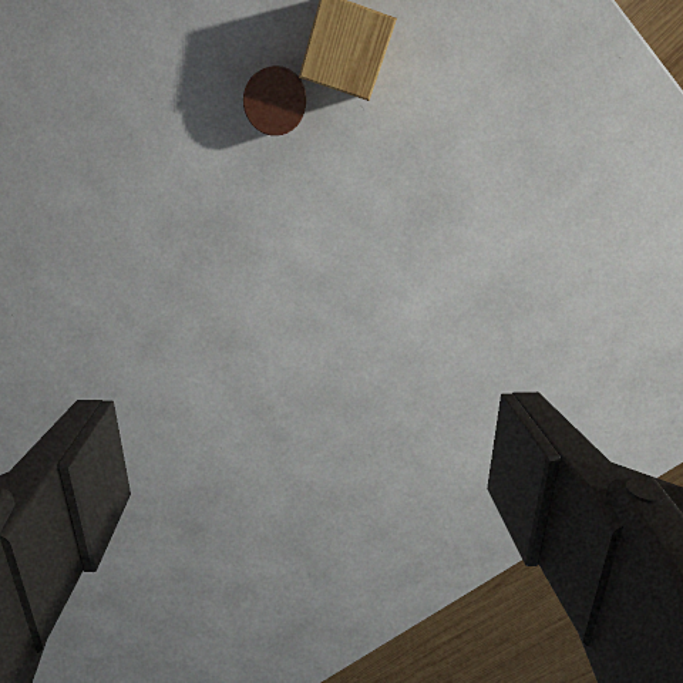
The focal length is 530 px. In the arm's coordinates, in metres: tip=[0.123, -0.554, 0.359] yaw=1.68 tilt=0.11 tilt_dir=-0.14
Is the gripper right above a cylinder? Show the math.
Cylinder: at (275, 100)
Going straight down, the gripper lands at: (312, 168)
Offset right in the image ≈ -0.022 m
Offset up in the image ≈ 0.045 m
Image right, in the arm's axes = (cos(yaw), sin(yaw)) = (cos(1.68), sin(1.68)) = (-0.109, 0.994)
Image up, in the arm's axes = (-sin(yaw), cos(yaw)) = (-0.994, -0.109)
Move = offset right · image right + offset up · image up = -0.022 · (-0.109, 0.994) + 0.045 · (-0.994, -0.109) = (-0.042, -0.027) m
Target = tip + move = (0.123, -0.554) + (-0.042, -0.027) = (0.081, -0.581) m
Distance to move = √((-0.042)² + (-0.027)²) = 0.050 m
Lined up (within 0.02 m)? 0.050 ≥ 0.02, so no
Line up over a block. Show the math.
Block: at (346, 47)
Going straight down, the gripper lands at: (312, 168)
Offset right in the image ≈ 0.019 m
Offset up in the image ≈ 0.071 m
Image right, in the arm's axes = (cos(yaw), sin(yaw)) = (cos(1.68), sin(1.68)) = (-0.109, 0.994)
Image up, in the arm's axes = (-sin(yaw), cos(yaw)) = (-0.994, -0.109)
Move = offset right · image right + offset up · image up = 0.019 · (-0.109, 0.994) + 0.071 · (-0.994, -0.109) = (-0.073, 0.011) m
Target = tip + move = (0.123, -0.554) + (-0.073, 0.011) = (0.050, -0.543) m
Distance to move = √((-0.073)² + 0.011²) = 0.074 m
Lined up before the move (within 0.02 m)? 0.074 ≥ 0.02, so no
